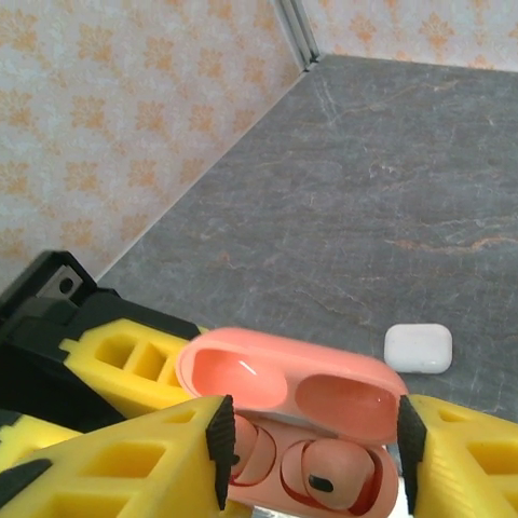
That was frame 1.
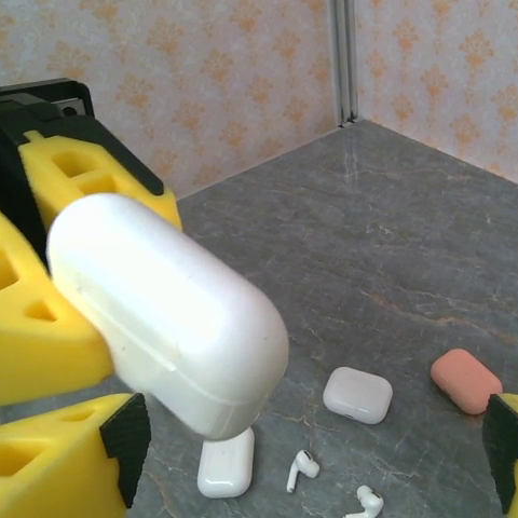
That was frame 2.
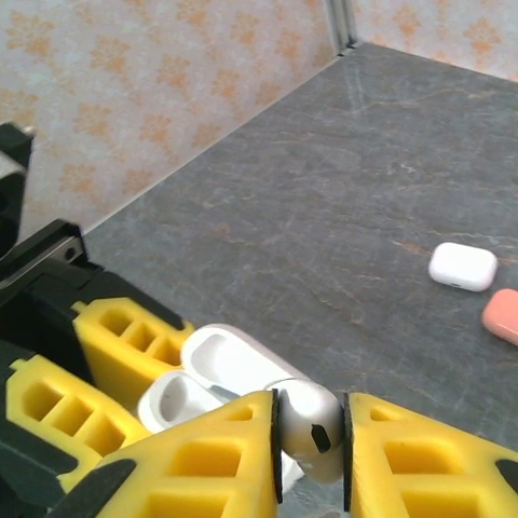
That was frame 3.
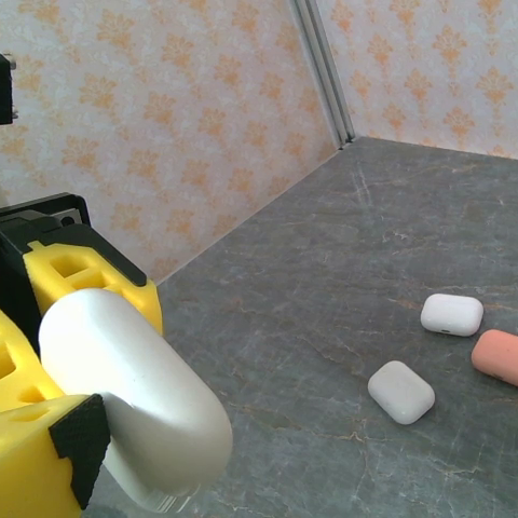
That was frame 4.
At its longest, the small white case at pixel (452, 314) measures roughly six centimetres.
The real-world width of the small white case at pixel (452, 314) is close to four centimetres.
